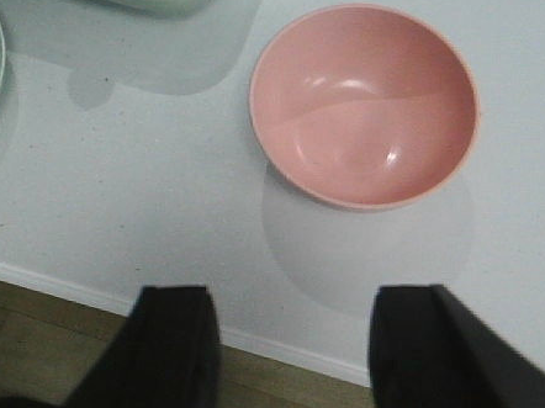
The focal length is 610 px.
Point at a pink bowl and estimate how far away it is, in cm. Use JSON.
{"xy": [364, 105], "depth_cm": 40.4}
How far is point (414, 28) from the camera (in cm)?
38.0
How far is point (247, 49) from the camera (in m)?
0.435
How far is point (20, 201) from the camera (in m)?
0.383
